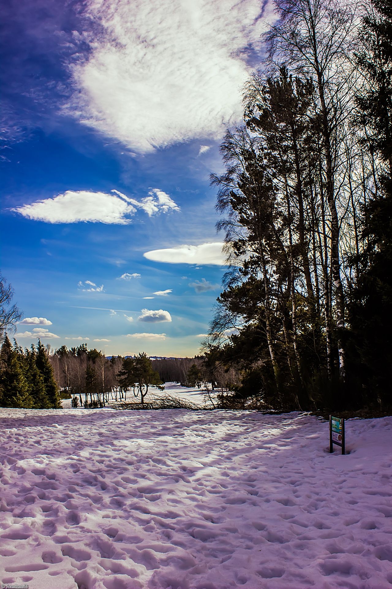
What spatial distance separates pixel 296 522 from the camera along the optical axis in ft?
12.0

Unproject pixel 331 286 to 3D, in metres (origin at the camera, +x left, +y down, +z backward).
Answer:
(-4.67, -0.26, -10.80)

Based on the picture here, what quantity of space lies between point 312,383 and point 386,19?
12.0 meters

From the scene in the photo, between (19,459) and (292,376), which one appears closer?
(19,459)

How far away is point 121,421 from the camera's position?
1103 cm

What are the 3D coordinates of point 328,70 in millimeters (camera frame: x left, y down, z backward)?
(-4352, -7344, -10305)

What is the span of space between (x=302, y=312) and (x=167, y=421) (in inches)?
252

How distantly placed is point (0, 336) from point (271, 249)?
19.8 metres

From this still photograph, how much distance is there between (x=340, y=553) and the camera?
117 inches

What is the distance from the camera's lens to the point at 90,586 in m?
2.65

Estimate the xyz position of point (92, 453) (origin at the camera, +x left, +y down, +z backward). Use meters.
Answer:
(2.22, 3.40, -6.73)

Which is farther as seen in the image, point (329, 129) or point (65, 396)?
point (65, 396)

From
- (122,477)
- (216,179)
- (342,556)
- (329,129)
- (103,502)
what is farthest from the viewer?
(216,179)

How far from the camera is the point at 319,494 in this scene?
4.31 m

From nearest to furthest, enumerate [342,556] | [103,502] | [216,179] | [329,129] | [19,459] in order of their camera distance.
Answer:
[342,556], [103,502], [19,459], [329,129], [216,179]

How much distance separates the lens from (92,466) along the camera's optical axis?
231 inches

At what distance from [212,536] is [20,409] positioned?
62.7ft

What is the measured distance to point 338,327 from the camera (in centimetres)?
949

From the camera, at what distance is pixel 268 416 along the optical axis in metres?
10.7

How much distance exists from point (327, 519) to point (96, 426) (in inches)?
327

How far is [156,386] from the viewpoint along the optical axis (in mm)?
54250

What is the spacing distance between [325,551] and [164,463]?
351 cm

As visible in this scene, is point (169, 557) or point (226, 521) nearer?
point (169, 557)
